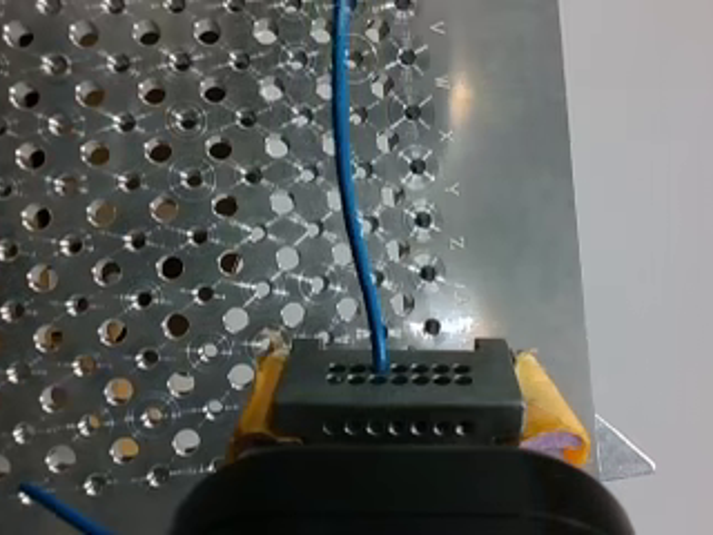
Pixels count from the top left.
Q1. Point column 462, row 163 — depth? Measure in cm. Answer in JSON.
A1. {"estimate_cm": 25.1}

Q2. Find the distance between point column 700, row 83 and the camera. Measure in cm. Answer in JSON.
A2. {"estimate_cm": 28.0}

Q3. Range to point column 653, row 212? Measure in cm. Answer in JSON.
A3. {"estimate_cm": 27.5}

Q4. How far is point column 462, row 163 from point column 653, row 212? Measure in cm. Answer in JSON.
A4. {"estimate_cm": 8.9}

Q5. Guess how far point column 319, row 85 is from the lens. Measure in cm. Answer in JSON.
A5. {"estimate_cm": 24.4}

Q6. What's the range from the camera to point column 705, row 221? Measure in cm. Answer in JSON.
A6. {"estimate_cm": 27.9}

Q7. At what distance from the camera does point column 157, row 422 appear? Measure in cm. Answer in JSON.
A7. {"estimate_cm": 23.0}

